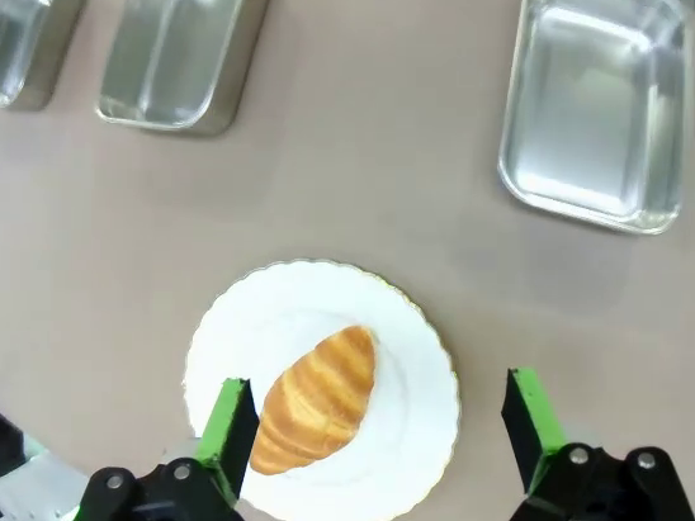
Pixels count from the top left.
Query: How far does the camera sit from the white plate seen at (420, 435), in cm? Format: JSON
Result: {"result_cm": 31.7}
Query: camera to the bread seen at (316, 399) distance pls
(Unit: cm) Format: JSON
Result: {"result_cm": 30.4}
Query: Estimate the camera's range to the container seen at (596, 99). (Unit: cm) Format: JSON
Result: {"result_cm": 29.7}
